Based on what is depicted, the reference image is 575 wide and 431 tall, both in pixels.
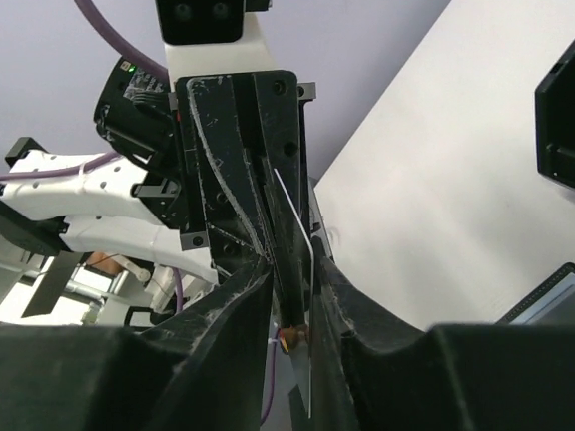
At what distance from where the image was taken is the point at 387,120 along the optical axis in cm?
58.5

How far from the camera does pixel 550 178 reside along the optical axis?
0.888 ft

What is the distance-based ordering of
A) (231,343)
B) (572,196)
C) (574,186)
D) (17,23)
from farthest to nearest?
(17,23) → (572,196) → (574,186) → (231,343)

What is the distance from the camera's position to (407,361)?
3.4cm

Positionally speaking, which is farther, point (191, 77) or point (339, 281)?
point (191, 77)

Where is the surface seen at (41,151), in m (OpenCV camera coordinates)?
(-0.267, -0.070, 0.426)

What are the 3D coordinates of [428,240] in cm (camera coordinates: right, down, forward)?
(14.4, 2.6, 39.8)

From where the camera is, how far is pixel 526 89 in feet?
1.213

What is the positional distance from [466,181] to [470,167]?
0.016 meters

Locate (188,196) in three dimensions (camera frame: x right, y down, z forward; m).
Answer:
(-0.057, -0.011, 0.224)

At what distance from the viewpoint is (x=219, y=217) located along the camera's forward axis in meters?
0.209

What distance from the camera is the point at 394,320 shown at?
0.082 meters

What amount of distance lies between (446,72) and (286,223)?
0.438m

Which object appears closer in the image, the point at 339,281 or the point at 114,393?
the point at 114,393

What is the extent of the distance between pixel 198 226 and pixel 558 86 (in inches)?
9.63

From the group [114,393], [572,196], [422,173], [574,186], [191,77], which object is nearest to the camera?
[114,393]

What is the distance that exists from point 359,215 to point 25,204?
396mm

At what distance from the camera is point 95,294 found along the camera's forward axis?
2.487 m

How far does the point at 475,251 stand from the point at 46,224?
0.456 metres

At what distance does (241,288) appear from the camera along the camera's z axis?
10.3 cm

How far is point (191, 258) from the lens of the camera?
47.0 cm

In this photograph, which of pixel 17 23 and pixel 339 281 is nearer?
pixel 339 281

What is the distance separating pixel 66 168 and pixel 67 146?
31.4 cm
